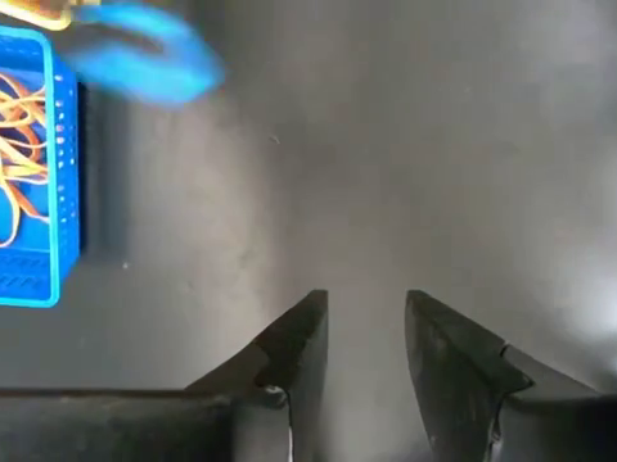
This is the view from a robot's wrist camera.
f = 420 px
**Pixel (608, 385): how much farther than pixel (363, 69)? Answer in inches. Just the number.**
3.2

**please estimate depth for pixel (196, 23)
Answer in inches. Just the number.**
10.9

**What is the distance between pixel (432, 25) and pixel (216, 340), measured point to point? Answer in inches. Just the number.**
11.1

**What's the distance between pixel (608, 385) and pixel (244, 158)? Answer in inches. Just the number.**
15.3

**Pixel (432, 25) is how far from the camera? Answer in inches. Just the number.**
11.2

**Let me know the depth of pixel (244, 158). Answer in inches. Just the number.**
11.7

